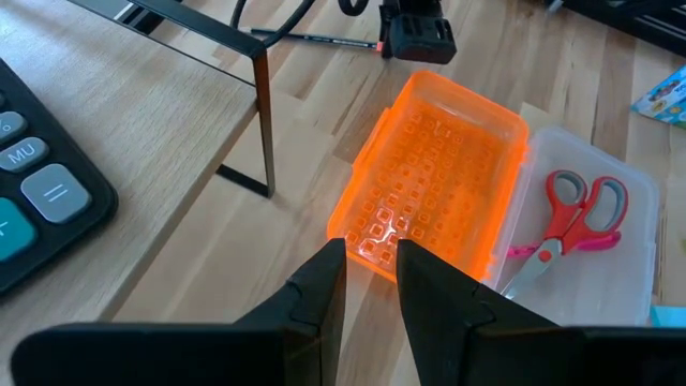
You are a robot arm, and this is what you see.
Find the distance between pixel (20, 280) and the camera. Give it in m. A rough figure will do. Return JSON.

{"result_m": 0.13}

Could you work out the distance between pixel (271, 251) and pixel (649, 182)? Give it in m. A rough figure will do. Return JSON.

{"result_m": 0.37}

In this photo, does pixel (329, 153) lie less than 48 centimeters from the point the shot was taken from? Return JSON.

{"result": true}

